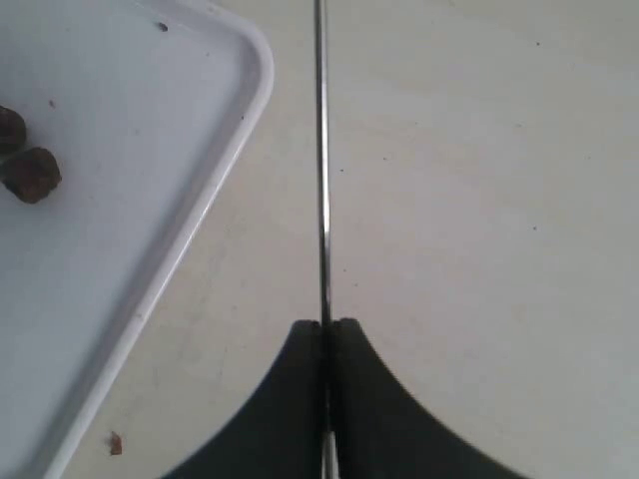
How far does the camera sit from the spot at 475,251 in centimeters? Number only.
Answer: 21.9
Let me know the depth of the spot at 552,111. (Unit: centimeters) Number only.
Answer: 22.3
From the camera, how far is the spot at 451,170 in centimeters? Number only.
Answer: 22.4
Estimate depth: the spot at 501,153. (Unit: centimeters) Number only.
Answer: 22.3
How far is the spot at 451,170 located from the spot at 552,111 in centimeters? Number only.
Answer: 5.1
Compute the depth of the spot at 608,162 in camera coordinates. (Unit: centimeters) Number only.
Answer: 21.7
